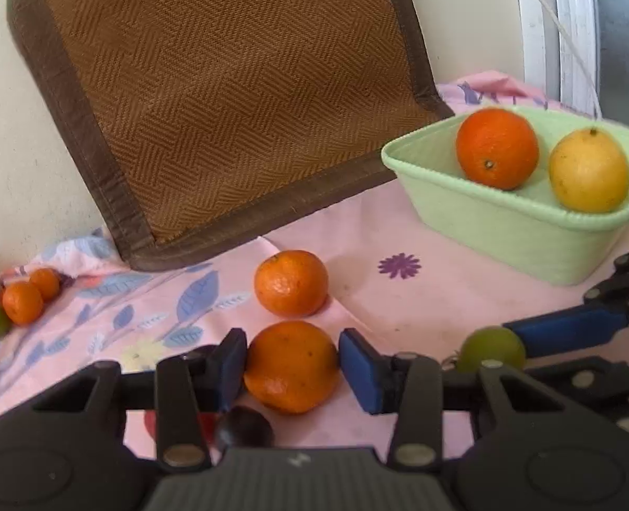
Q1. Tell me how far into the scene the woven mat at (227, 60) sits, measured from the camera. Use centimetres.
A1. 31.5 centimetres

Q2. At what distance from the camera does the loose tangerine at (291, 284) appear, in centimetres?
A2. 19.7 centimetres

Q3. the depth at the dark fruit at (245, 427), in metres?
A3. 0.136 metres

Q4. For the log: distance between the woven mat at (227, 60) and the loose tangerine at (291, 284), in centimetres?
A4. 23.3 centimetres

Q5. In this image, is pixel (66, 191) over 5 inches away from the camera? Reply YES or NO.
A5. YES

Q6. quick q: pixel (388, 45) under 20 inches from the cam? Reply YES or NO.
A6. YES

